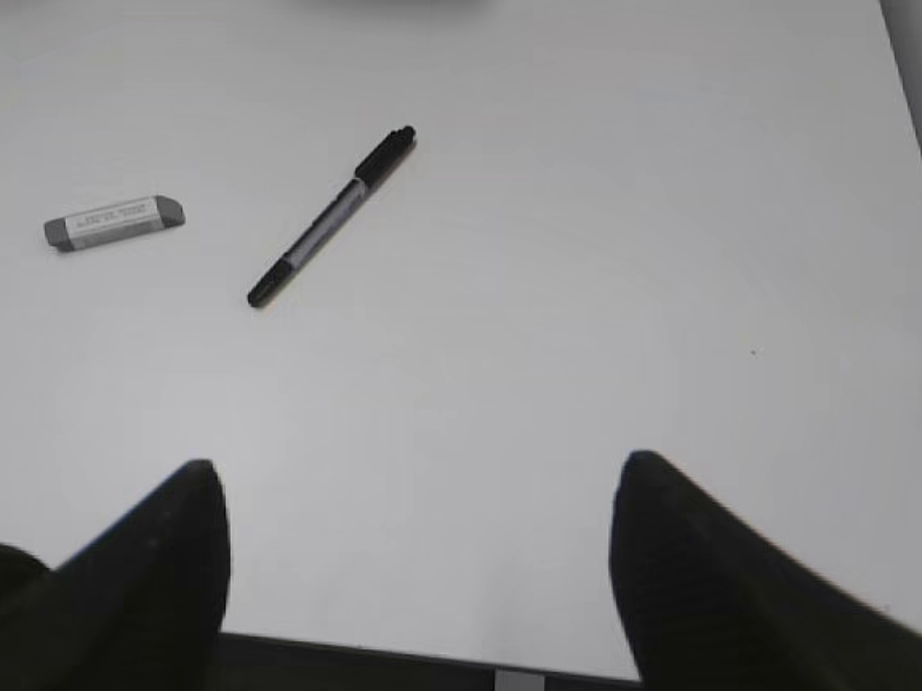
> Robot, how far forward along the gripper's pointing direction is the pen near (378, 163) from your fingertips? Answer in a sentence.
The remaining forward travel before the fingers are even with the pen is 13 in.
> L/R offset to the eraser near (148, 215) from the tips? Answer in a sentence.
The left/right gap between the gripper fingers and the eraser near (148, 215) measures 5 in left.
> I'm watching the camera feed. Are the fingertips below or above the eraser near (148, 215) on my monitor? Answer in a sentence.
The fingertips appear below the eraser near (148, 215) in the frame.
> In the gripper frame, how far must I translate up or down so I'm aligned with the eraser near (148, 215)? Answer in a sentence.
In the gripper's frame, the vertical correction needed to align with the eraser near (148, 215) is 1 in down.
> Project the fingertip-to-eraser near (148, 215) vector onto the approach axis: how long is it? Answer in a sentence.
The forward distance from the fingertips along the gripper's axis to the eraser near (148, 215) is 11 in.
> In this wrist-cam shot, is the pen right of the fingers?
No.
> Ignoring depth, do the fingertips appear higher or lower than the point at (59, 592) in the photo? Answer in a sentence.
The fingertips are higher in the photo.
